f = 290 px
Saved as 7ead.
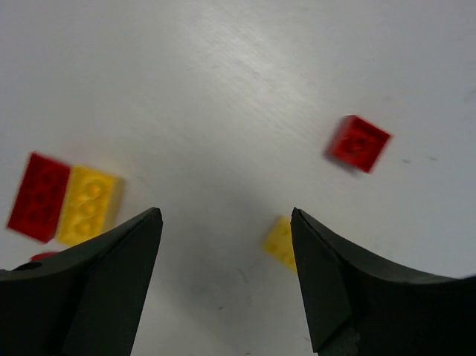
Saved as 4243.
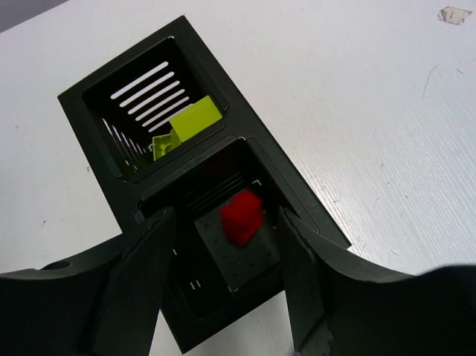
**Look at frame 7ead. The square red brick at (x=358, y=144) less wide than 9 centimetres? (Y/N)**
Y.

